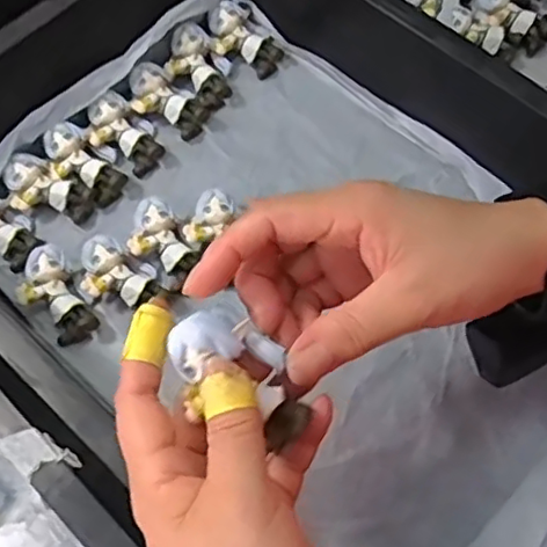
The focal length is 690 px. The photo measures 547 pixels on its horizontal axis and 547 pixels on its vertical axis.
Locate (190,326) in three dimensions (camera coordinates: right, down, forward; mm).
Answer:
(-31, 20, 261)

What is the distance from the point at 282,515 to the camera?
22.9 centimetres

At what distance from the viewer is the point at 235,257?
0.27m

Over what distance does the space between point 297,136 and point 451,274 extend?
0.26 metres

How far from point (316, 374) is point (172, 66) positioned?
317 mm

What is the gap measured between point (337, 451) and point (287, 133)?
23.2cm

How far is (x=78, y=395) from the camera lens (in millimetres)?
323

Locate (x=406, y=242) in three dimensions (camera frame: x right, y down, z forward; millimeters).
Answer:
(52, -12, 265)

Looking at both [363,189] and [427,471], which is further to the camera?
[427,471]

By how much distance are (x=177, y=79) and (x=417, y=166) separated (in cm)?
18.5

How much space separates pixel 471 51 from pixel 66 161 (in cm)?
26.5

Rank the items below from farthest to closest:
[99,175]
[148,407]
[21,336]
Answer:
1. [99,175]
2. [21,336]
3. [148,407]

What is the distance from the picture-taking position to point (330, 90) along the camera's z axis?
1.666 ft

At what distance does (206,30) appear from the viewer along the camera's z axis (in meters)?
0.52

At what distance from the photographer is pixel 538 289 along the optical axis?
27.5 cm

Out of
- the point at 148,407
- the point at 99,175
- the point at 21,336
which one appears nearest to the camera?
the point at 148,407

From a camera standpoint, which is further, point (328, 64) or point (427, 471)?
point (328, 64)

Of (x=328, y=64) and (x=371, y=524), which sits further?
(x=328, y=64)

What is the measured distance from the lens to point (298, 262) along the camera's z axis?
0.988 ft

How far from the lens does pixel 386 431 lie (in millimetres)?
389

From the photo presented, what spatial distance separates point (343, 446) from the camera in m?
0.38

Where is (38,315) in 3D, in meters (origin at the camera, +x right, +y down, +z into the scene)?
(-0.143, 0.027, 0.430)

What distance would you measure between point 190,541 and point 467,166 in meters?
0.32
